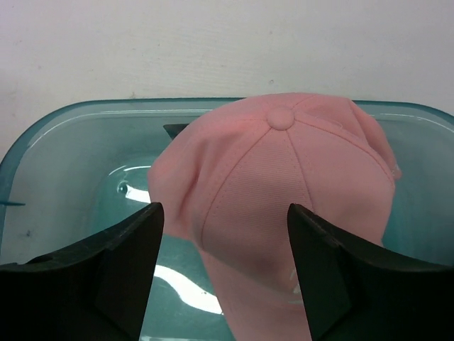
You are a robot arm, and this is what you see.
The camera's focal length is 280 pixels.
Query: To separate the pink hat at <341, 155> from the gripper, is it good advice to move the pink hat at <341, 155> toward the camera image's left?
A) no
B) yes
Result: A)
Query: To tow the pink hat at <341, 155> closer to the centre of the photo, which side of it should the rope be tied to, right or left?
A) right
B) left
Result: B)
